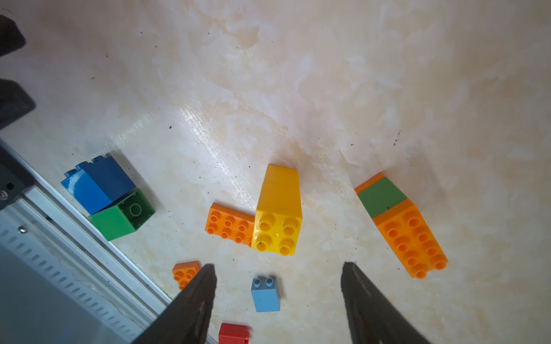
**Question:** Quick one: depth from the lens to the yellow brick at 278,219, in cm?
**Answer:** 13.1 cm

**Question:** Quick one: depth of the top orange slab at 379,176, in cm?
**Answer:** 19.4 cm

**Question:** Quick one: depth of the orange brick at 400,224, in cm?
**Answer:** 15.0 cm

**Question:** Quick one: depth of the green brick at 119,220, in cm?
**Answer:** 19.4 cm

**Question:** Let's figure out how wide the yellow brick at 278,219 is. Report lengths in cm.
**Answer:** 3.1 cm

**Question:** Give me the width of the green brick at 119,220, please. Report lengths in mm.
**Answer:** 32 mm

